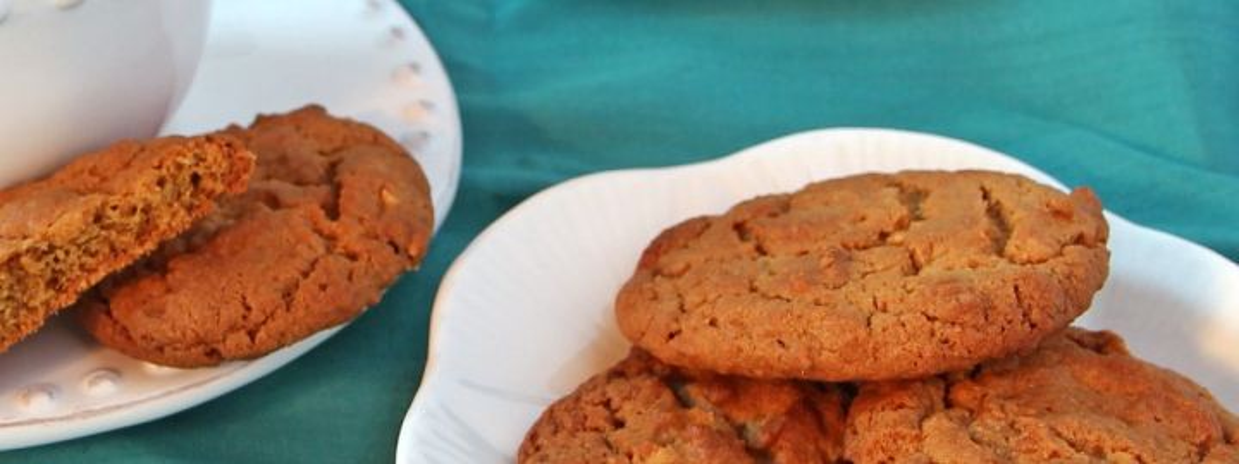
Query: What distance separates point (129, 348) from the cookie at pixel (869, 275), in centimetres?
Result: 11.4 centimetres.
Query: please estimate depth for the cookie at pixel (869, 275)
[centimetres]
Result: 33.4 centimetres.
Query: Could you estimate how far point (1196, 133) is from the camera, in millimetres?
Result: 436 millimetres.
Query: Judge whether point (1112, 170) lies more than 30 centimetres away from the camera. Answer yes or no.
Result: Yes.
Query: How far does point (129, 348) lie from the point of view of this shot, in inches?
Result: 13.6 inches.
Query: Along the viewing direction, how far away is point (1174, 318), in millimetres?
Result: 364 millimetres.
